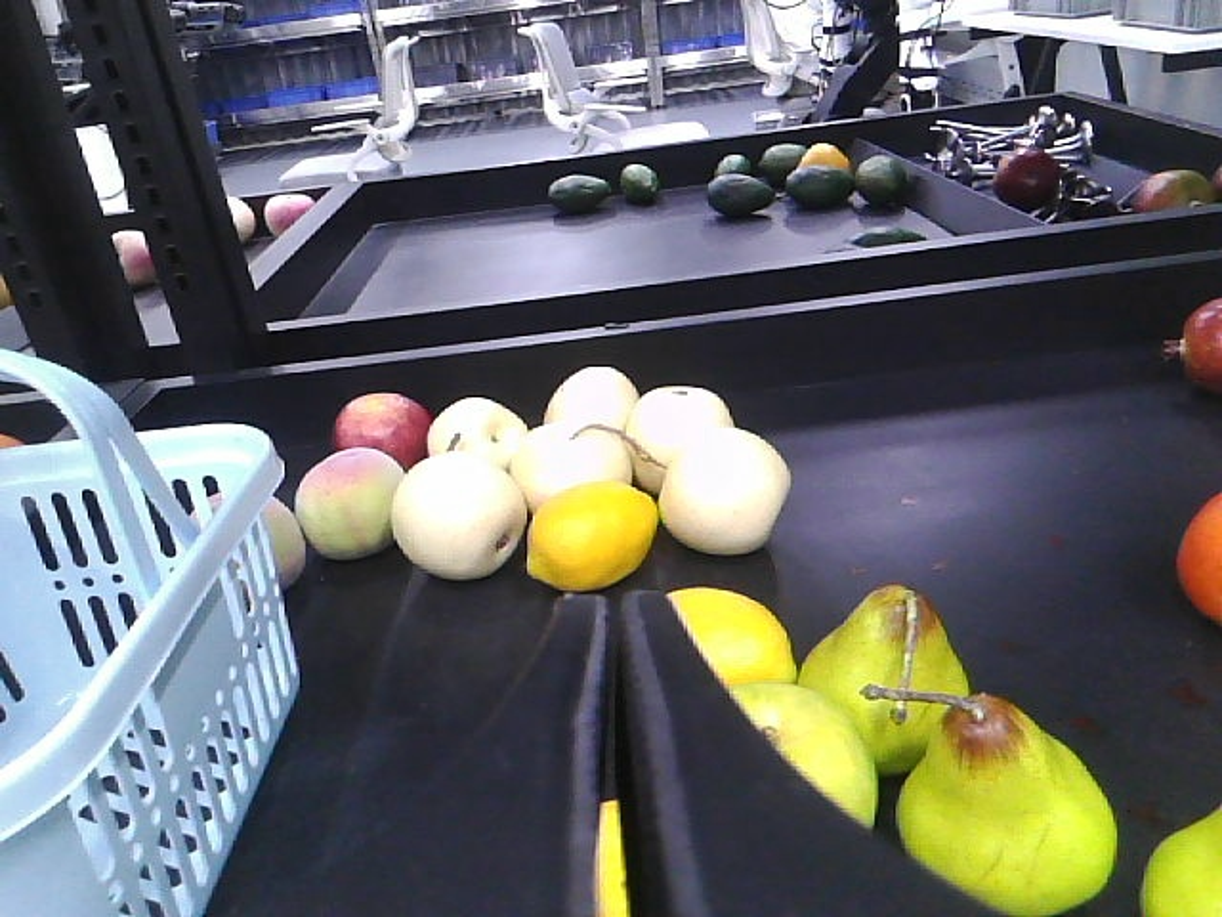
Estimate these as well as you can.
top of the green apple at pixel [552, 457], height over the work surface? 6.4 cm.
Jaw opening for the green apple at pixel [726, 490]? 7.3 cm.
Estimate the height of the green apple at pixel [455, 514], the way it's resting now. 7.4 cm.
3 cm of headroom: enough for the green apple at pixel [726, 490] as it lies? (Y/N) N.
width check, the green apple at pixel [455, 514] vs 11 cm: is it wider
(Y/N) N.
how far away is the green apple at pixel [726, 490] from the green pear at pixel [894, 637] 18.3 cm.
